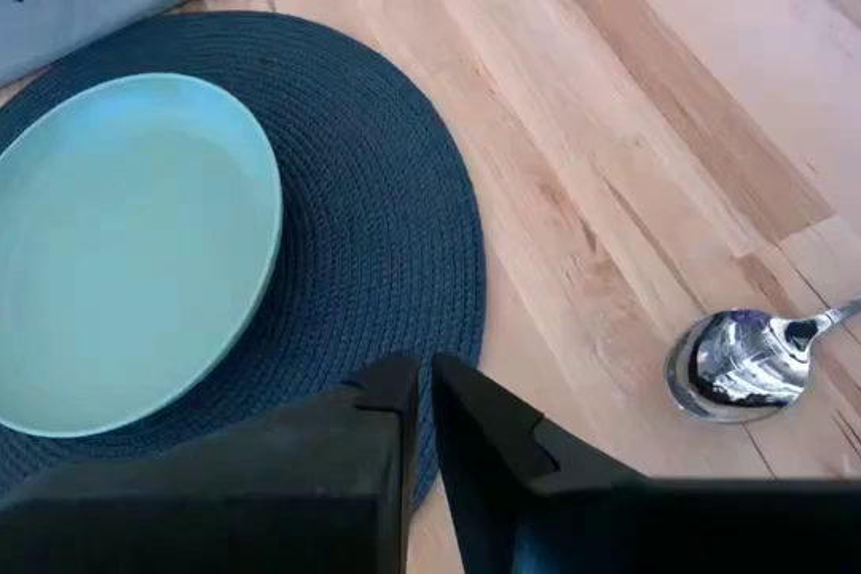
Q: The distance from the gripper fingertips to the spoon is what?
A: 148 millimetres
